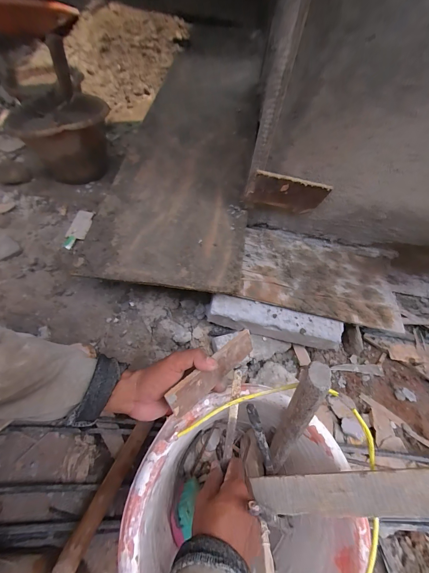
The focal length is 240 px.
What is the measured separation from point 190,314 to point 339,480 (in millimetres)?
432

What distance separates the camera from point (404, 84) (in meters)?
0.369

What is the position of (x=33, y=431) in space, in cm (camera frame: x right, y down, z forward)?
(-36.2, 28.7, 48.4)

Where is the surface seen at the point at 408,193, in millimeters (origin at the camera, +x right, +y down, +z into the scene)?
(417, -201, 523)

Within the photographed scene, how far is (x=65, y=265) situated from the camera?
0.653m

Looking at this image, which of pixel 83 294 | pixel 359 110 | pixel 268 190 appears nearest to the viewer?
pixel 359 110

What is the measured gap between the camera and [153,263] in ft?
1.742

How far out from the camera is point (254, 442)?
428mm

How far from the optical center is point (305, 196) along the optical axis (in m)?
0.549

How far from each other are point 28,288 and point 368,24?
0.820m

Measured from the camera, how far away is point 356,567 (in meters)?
0.289

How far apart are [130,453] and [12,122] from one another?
809 millimetres

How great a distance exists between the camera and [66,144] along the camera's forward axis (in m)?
0.603

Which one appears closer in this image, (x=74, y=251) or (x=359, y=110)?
(x=359, y=110)

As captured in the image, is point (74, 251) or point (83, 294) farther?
point (74, 251)

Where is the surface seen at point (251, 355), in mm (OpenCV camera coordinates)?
(88, 162, 582)

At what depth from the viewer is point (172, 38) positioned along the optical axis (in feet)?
3.308

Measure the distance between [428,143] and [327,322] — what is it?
38.3cm

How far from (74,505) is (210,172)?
780mm

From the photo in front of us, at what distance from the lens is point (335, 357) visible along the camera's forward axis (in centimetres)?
65.3

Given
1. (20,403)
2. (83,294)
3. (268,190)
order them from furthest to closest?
1. (83,294)
2. (268,190)
3. (20,403)

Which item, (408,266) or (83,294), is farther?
(408,266)

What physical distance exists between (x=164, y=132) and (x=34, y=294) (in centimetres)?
58.1
